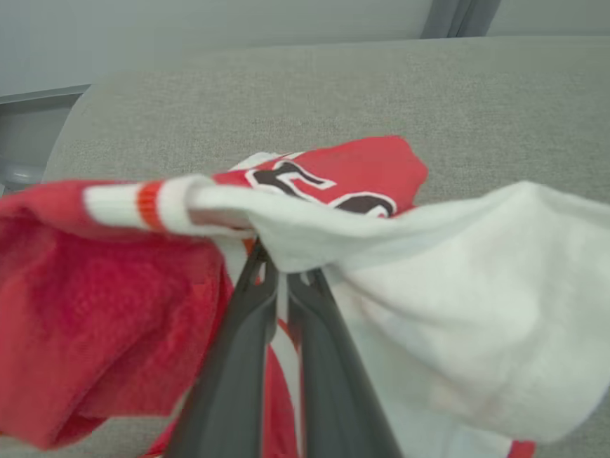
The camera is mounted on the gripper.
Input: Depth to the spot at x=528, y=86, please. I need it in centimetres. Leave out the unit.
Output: 28.1
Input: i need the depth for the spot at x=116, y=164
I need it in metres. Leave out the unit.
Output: 0.268
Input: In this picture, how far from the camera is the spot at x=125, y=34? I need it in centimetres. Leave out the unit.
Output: 56.9
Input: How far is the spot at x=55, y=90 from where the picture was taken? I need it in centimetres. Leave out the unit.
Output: 67.0
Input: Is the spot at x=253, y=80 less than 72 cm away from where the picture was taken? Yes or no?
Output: yes
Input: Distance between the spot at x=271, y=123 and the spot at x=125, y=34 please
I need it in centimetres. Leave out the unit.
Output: 49.2
